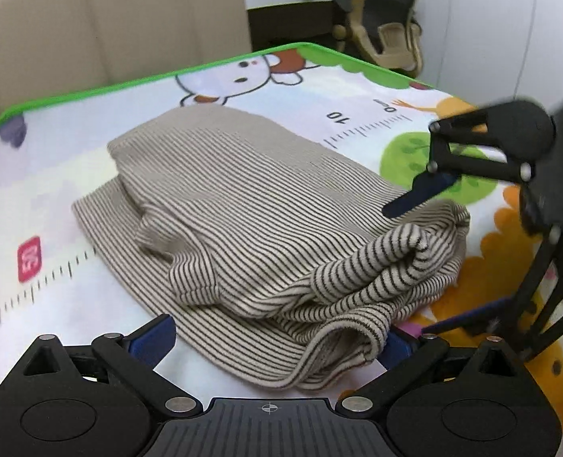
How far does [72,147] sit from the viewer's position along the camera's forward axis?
1.100 ft

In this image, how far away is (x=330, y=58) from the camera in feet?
1.741

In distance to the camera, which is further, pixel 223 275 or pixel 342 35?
pixel 342 35

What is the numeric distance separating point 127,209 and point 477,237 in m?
0.323

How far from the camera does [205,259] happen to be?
0.187 metres

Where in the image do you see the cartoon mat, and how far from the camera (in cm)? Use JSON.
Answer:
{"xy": [47, 172], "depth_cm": 30.7}

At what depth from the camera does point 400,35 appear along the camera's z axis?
937 mm

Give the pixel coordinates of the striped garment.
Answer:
(252, 228)

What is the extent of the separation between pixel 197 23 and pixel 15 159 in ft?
1.313

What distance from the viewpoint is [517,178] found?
0.140 m

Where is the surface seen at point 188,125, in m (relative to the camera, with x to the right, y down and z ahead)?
(-0.086, -0.097, 0.265)

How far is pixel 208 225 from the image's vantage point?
0.662ft

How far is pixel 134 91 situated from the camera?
406 mm

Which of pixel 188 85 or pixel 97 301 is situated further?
pixel 188 85

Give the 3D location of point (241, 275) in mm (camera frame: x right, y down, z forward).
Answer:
(-23, 28, 176)

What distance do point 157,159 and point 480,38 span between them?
4.586ft

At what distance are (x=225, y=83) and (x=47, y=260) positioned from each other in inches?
14.92

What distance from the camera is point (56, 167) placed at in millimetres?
316

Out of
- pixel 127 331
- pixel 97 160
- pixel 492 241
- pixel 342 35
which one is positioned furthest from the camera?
pixel 342 35
